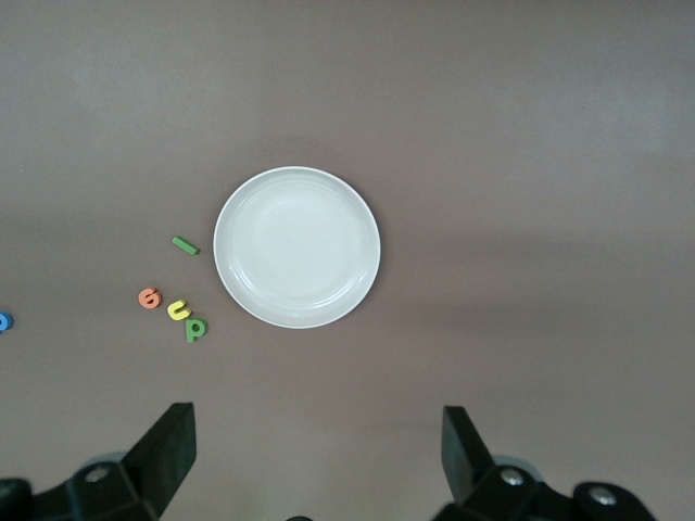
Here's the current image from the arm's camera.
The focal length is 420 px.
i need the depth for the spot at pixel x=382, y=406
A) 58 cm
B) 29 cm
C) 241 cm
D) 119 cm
A)
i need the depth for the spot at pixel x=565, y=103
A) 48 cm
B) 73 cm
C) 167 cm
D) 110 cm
A)
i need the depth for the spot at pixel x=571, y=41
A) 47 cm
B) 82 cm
A)
